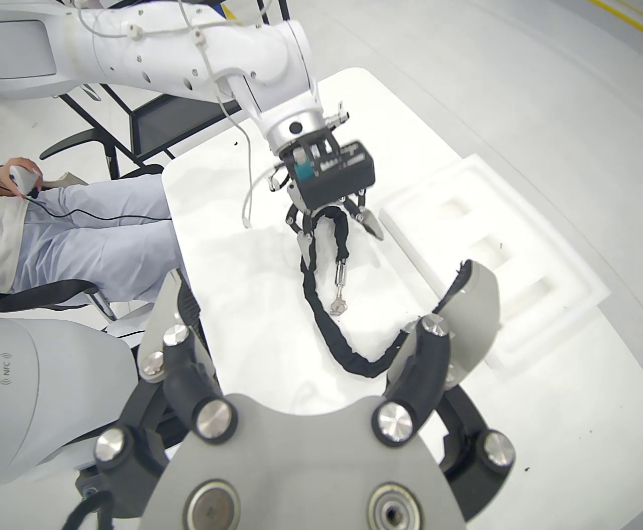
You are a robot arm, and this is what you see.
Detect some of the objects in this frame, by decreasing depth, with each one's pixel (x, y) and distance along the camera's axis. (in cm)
1. black office chair: [110, 144]; 76.0 cm
2. white foam tray: [464, 210]; 40.4 cm

